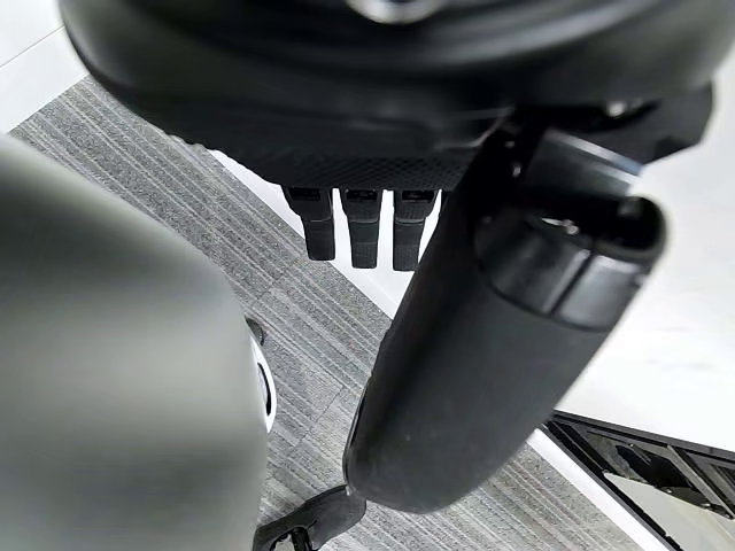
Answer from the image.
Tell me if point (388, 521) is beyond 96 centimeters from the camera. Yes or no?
no
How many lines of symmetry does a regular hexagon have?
A regular hexagon has six lines of symmetry.
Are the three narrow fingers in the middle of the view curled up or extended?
They look extended rather than curled into a fist.
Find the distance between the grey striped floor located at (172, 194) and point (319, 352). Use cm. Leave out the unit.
35.6
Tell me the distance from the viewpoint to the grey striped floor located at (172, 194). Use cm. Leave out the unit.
55.9
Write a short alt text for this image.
Close-up of a black robotic hand above white surfaces and a grey striped floor.
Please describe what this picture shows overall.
The view looks down past a black robotic hand, with a thick thumb-like part in front and three narrower fingers behind it. A smooth, blurry grey shape fills the left side. White surfaces and a grey striped floor are visible beyond, with a black framed item at the lower right.
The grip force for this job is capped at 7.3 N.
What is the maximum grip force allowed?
7.3 N
